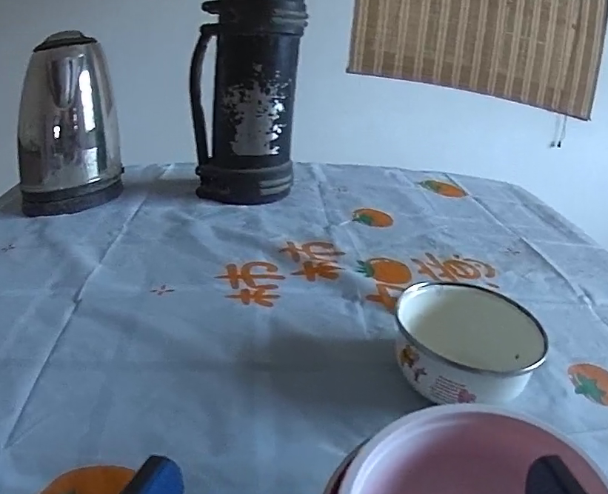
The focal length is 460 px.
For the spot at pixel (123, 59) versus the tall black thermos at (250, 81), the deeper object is the spot at pixel (123, 59).
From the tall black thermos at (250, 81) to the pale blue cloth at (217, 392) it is 0.39 m.
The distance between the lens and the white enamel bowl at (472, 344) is 0.31 m.
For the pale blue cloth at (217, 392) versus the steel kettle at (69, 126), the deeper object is the steel kettle.
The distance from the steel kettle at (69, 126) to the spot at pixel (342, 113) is 1.45 m.
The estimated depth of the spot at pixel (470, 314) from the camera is 0.32 m.
